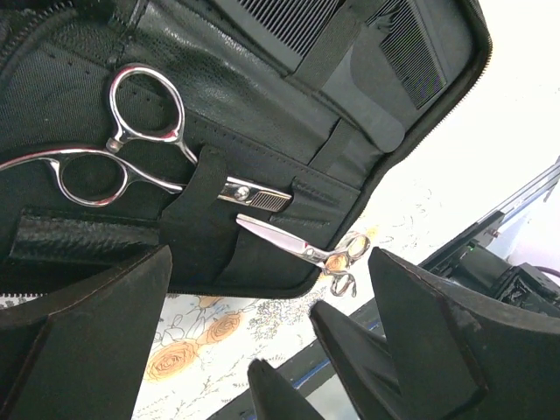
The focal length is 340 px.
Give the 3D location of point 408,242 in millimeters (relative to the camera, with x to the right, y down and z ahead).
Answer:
(144, 32, 365)

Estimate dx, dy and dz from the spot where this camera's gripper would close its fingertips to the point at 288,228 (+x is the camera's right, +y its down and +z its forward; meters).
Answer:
(0.011, -0.008, 0.063)

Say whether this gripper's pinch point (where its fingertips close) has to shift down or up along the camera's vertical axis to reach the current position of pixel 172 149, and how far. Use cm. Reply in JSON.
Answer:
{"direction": "up", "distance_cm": 4.4}

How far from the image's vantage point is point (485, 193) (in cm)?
43.0

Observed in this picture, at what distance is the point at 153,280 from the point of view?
13.0 cm

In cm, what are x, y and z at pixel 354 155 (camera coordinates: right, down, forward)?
(5.2, -3.7, 21.8)

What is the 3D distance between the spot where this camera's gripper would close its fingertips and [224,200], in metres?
0.039

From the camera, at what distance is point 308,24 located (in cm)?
14.0

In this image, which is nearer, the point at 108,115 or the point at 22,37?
the point at 22,37

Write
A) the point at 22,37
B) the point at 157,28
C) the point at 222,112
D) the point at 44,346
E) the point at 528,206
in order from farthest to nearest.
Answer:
1. the point at 528,206
2. the point at 222,112
3. the point at 157,28
4. the point at 22,37
5. the point at 44,346

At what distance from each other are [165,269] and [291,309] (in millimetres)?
168

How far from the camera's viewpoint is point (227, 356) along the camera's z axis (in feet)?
0.892

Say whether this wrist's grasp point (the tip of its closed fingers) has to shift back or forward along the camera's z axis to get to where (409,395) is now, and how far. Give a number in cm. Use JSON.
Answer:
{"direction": "back", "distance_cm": 4.2}

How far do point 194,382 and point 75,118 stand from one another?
0.725 ft

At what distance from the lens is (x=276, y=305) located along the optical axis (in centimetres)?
27.3

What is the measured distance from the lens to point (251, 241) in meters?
0.196

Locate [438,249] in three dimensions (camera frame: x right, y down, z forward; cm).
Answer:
(21.3, 4.7, 43.9)

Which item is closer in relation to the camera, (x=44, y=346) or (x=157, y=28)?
(x=44, y=346)

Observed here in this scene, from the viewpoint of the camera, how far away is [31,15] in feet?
0.306

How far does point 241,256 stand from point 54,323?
12.7 cm

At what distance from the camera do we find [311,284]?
0.258m

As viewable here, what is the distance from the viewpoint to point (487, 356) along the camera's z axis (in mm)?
69

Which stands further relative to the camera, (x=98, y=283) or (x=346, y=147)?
(x=346, y=147)

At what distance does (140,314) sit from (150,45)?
9.2 cm

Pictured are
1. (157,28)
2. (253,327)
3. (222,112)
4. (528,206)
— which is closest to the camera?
(157,28)

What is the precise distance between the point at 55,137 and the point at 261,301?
182 millimetres
